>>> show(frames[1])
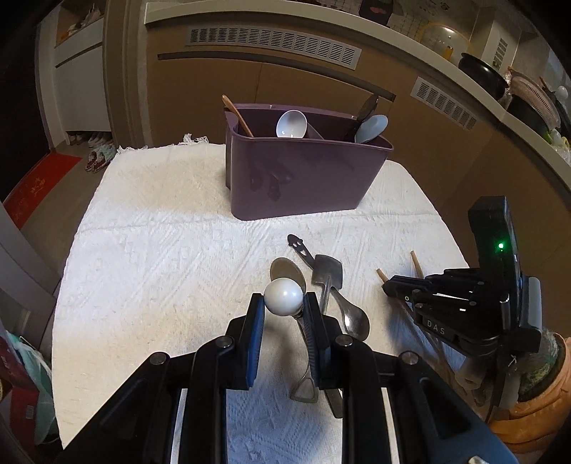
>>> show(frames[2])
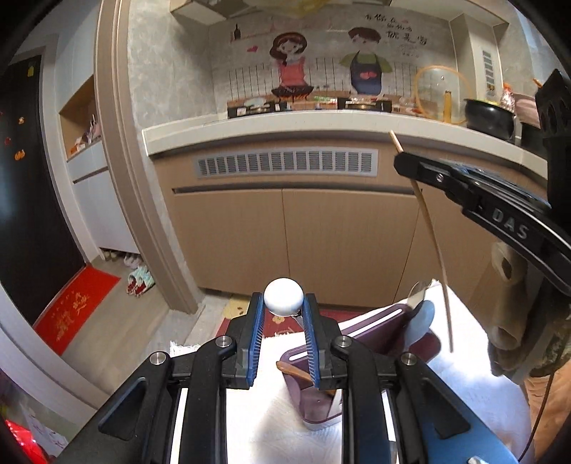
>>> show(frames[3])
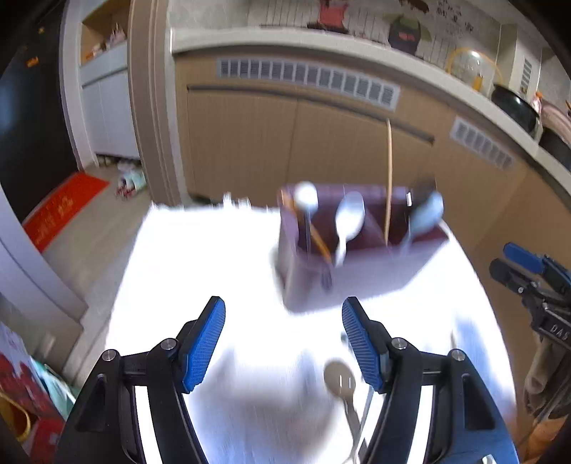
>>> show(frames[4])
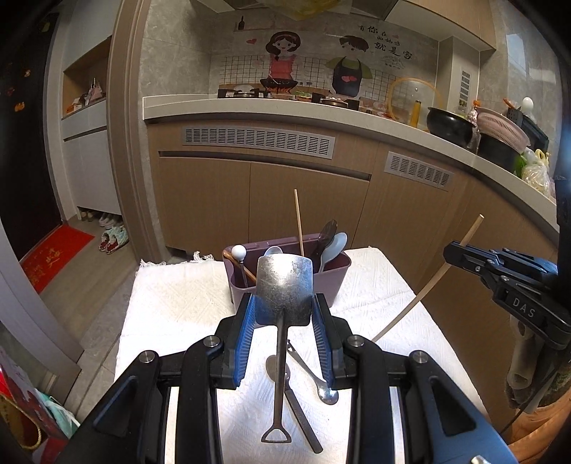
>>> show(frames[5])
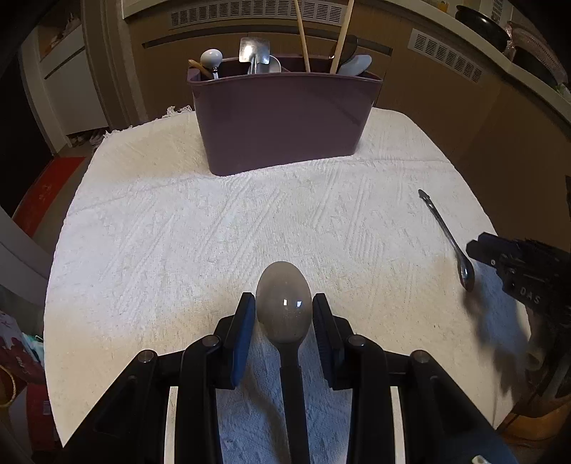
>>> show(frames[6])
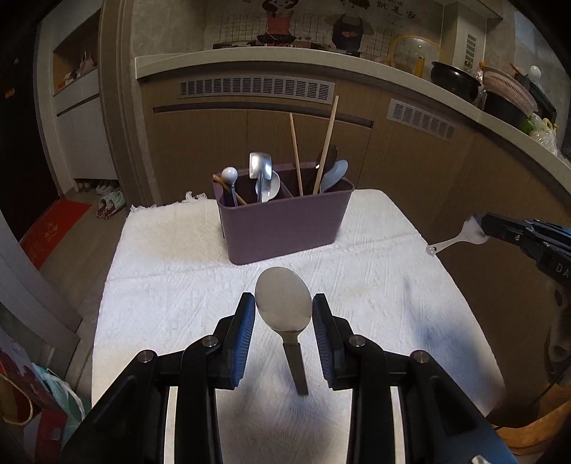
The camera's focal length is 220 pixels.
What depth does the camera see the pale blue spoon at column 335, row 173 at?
The pale blue spoon at column 335, row 173 sits about 31.5 cm away.

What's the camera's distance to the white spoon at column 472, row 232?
14.6 cm.

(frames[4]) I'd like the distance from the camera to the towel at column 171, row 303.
It's roughly 35.5 cm from the lens.

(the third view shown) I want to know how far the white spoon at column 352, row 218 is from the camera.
About 22.4 cm from the camera.

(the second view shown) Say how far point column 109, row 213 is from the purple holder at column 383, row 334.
Roughly 171.1 cm.

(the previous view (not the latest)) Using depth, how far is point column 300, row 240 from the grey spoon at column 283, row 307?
roughly 7.9 cm

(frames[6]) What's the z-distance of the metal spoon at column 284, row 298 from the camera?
Roughly 11.9 cm from the viewpoint.

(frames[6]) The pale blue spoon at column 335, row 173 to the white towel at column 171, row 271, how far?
Roughly 28.6 cm.

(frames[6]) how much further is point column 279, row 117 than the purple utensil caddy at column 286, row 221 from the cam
Around 39.7 cm, I think.

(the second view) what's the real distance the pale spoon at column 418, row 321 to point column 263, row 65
approx 127.6 cm

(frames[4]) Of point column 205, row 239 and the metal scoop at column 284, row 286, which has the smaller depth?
The nearer one is the metal scoop at column 284, row 286.

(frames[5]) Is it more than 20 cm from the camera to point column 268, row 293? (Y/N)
N

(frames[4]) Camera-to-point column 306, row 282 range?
12.1 cm.

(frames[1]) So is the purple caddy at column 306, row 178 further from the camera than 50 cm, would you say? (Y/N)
N

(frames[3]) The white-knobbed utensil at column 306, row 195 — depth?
19.2 cm or so.

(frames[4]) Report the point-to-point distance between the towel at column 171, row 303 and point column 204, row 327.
It's about 8.4 cm.

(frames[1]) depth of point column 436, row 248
Roughly 29.4 cm from the viewpoint.

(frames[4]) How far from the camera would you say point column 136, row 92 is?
About 58.5 cm.

